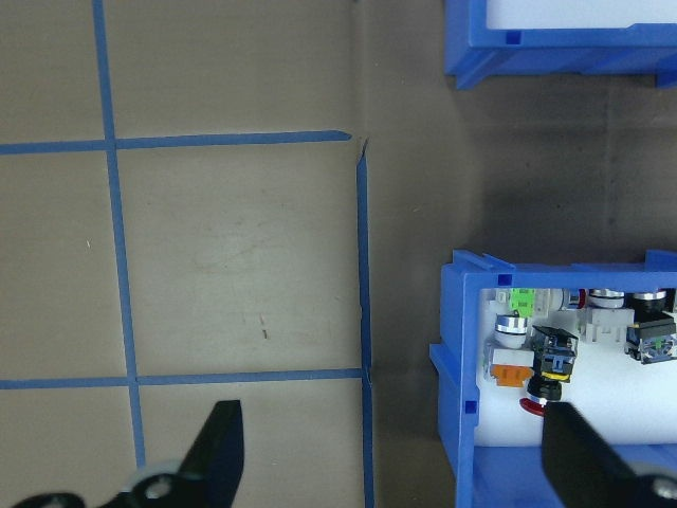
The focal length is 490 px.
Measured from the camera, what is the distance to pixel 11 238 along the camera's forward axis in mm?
483

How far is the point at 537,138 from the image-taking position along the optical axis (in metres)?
0.466

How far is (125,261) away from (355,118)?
26.7 cm

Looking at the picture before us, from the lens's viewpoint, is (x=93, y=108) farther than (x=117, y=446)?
No

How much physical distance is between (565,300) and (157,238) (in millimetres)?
387

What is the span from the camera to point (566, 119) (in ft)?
1.522

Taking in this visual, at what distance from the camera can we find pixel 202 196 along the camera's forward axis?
0.477m

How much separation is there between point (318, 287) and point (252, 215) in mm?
97

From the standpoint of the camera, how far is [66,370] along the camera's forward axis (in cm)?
50.2

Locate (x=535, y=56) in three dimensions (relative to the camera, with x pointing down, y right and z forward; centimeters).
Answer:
(-16.2, 15.7, 39.9)

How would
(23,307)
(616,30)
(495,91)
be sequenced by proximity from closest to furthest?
(616,30) < (495,91) < (23,307)

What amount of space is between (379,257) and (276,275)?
0.340ft

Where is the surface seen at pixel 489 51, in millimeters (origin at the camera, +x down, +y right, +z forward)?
(-148, 106, 356)

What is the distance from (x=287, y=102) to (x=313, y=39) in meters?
0.062

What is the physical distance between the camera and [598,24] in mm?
442

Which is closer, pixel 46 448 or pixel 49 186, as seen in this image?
pixel 49 186

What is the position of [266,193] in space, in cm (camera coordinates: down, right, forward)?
(-6.0, -7.5, 47.6)

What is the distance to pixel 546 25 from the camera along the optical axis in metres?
0.440

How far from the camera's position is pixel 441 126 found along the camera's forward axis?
466 mm

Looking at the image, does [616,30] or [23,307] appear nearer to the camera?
[616,30]

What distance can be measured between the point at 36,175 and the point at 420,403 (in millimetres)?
444

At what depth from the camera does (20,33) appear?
45.7cm

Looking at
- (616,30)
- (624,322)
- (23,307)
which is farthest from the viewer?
(23,307)
